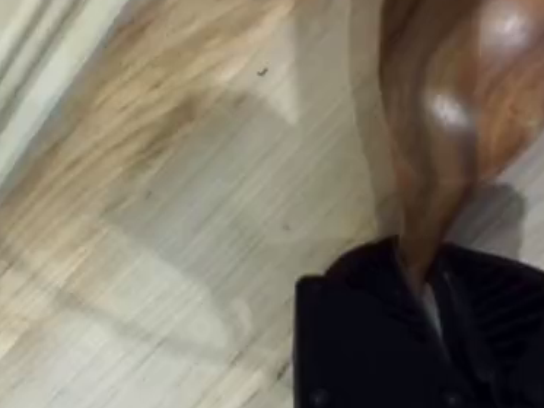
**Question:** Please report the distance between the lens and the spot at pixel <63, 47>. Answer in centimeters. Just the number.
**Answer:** 17.5

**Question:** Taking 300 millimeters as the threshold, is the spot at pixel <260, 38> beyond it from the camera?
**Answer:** No.

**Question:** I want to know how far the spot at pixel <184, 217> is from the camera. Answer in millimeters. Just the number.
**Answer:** 204

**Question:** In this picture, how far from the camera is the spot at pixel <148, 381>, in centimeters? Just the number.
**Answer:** 22.8

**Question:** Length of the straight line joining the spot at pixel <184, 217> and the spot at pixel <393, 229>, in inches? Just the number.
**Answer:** 3.2

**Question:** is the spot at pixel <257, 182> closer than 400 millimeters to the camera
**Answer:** Yes.

